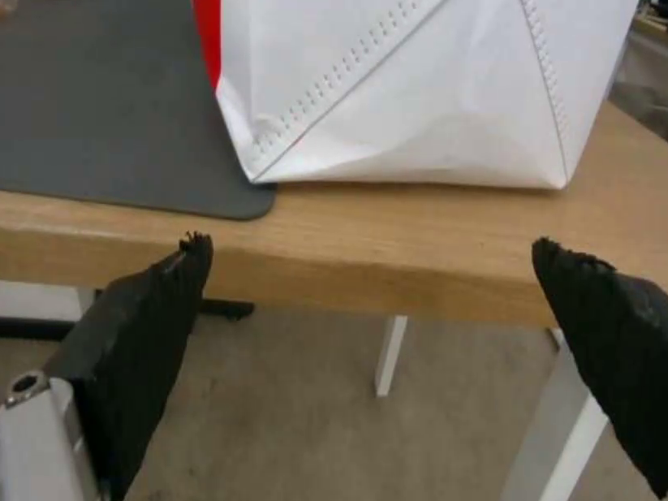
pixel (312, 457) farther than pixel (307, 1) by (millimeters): 795
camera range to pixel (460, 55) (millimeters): 186
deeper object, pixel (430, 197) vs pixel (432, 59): pixel (430, 197)
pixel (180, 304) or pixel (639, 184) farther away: pixel (639, 184)
